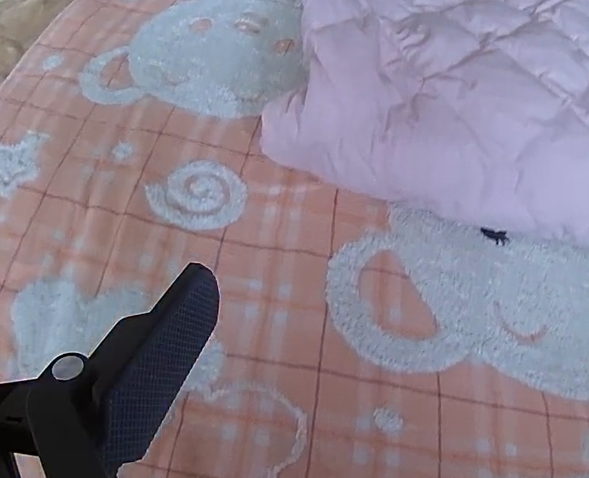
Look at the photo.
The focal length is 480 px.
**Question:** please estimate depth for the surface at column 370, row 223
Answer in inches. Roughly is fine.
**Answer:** 14 in

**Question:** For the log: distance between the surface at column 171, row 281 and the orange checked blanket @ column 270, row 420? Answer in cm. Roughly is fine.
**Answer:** 11 cm

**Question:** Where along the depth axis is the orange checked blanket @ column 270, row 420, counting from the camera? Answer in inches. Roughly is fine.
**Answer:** 10 in

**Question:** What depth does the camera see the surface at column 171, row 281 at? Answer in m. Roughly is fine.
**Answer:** 0.31 m

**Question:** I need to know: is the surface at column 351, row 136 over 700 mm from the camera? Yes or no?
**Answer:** no

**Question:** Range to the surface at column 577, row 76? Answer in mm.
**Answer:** 286 mm

